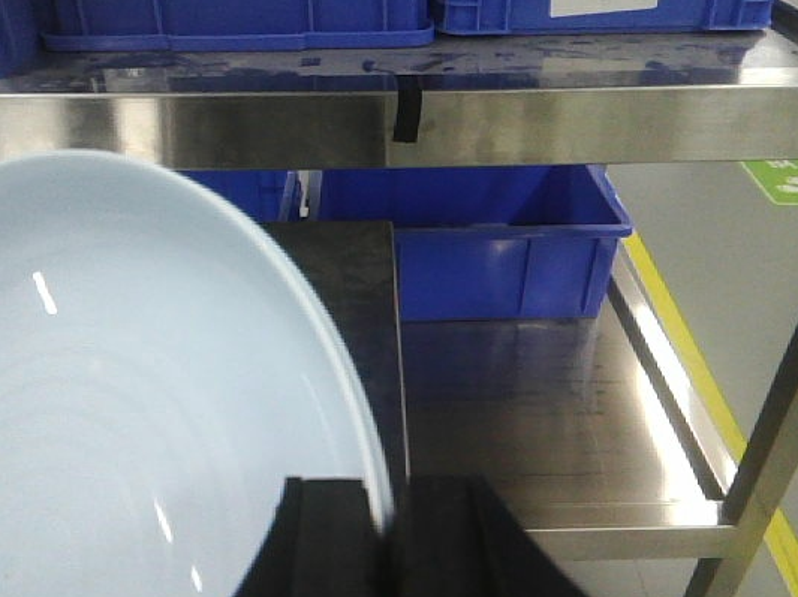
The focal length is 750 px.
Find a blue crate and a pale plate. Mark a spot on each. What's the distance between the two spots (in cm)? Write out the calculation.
Blue crate: pixel (93, 23), depth ~ 66.6 cm
Pale plate: pixel (123, 367), depth ~ 16.8 cm
Offset in the image plane ~ 34.0 cm
Depth offset = 66.6 - 16.8 = 49.8 cm
Straight-line distance = sqrt(offset in the image plane**2 + depth offset**2) = sqrt(34.0**2 + 49.8**2) = 60.3 cm
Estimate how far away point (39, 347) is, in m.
0.17
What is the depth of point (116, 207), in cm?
16.3
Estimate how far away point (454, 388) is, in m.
1.06
